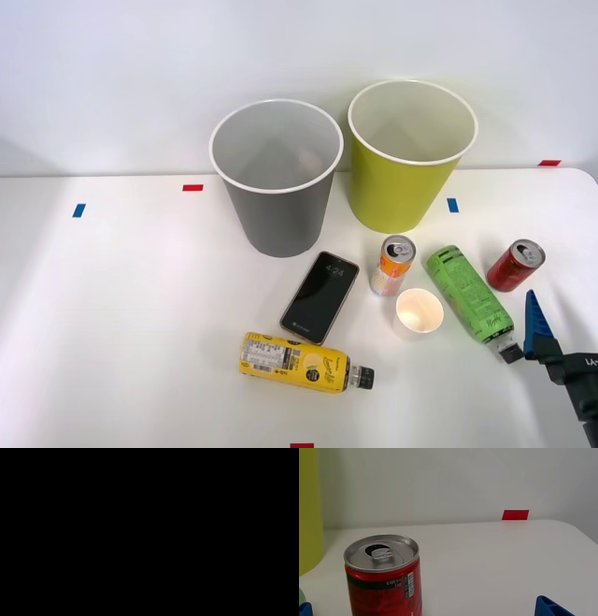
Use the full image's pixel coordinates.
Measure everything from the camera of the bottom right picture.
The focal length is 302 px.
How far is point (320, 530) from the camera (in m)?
0.408
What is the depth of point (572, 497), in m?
0.508
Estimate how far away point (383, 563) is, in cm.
19.8
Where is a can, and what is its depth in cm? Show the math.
Position in the image: (384, 609)
Edges: (352, 611), (421, 606)
Size in pixels = sqrt((421 - 352)^2 + (611 - 606)^2) = 69 px
Physical size ≈ 5.0 cm
Depth = focal length * physical size / size in pixels = 302 * 5.0 / 69 = 21.9 cm
